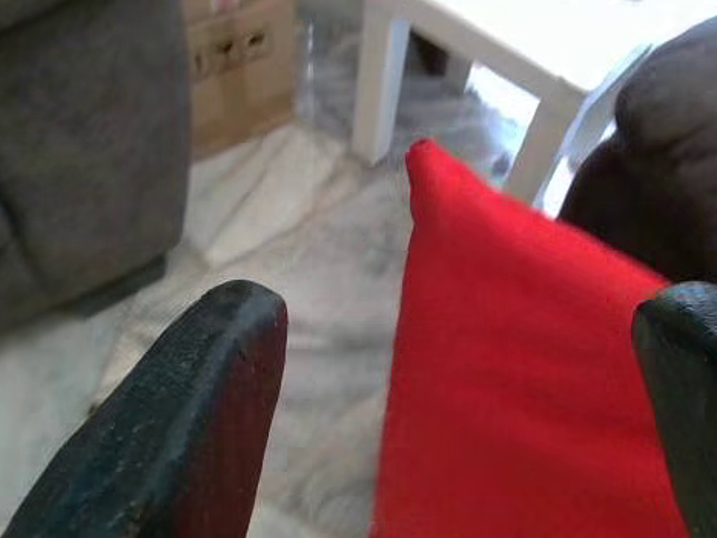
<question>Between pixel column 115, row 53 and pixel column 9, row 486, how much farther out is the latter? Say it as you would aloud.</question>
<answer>seven inches</answer>
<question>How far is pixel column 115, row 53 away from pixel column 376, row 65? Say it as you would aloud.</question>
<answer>sixteen inches</answer>
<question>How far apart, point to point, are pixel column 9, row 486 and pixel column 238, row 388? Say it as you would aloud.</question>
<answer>thirty-two inches</answer>
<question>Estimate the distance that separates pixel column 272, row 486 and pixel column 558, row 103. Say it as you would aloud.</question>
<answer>twenty-three inches</answer>
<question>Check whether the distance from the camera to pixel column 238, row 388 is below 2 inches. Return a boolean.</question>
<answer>false</answer>
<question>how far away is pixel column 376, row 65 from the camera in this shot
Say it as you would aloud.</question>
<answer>thirty-six inches</answer>
